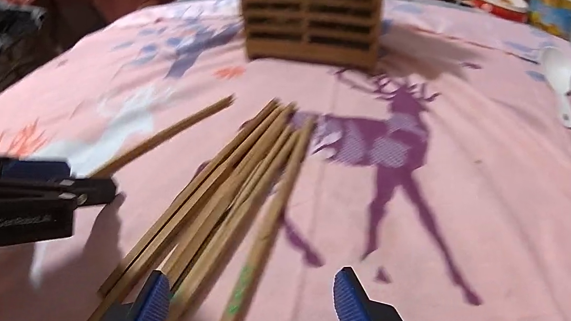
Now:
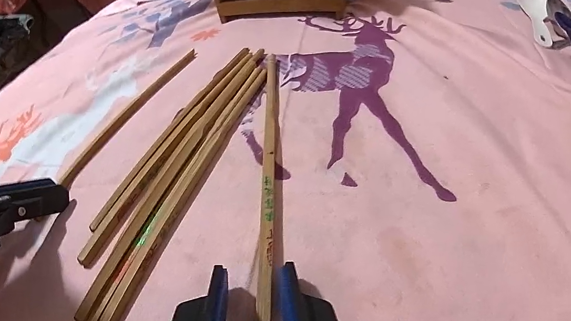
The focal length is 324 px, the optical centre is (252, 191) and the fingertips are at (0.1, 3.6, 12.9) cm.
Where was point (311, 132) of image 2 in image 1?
[345, 214]
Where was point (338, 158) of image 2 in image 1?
[373, 249]
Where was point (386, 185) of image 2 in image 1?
[419, 284]
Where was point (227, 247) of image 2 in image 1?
out of view
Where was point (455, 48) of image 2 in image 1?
[485, 126]
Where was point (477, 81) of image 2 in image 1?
[505, 168]
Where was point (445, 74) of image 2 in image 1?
[477, 158]
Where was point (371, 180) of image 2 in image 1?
[405, 278]
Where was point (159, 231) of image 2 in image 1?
[182, 309]
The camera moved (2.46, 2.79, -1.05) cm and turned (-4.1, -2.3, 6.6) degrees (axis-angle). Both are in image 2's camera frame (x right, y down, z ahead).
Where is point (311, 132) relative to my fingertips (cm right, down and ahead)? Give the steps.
Same point in image 1: (345, 214)
Lens distortion: small
Corrected for the turn = (345, 214) rotated by (4.1, 2.3, -6.6) degrees = (360, 179)
Parallax in x = 360 - 311 = 49 px
Pixels from centre = 360 - 252 = 108 px
Depth = (focal length × move right - pixels from centre × move ahead) / parallax = (324 × 2.46 - 108 × (-1.05)) / 49 = (797.04 - (-113.4)) / 49 = 910.44 / 49 = 18.6 cm
Right of the camera = (x - centre x) × depth / focal length = (311 - 252) × 18.6 / 324 = 3.4 cm
Down from the camera = (y - centre y) × depth / focal length = (132 - 191) × 18.6 / 324 = -3.4 cm
From the fingertips = (right, down, depth) - fingertips = (3.4, -3.4, 18.6) - (0.1, 3.6, 12.9) = (3.3, -7.0, 5.7) cm
Between the fingers? no
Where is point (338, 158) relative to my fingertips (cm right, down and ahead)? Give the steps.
Same point in image 1: (373, 249)
Lens distortion: too large to triangulate
Depth ≈ 16.4 cm
Right of the camera = (x - centre x) × depth / focal length = (338 - 252) × 16.4 / 324 = 4.4 cm
Down from the camera = (y - centre y) × depth / focal length = (158 - 191) × 16.4 / 324 = -1.7 cm
From the fingertips = (right, down, depth) - fingertips = (4.4, -1.7, 16.4) - (0.1, 3.6, 12.9) = (4.3, -5.3, 3.5) cm
Between the fingers? no
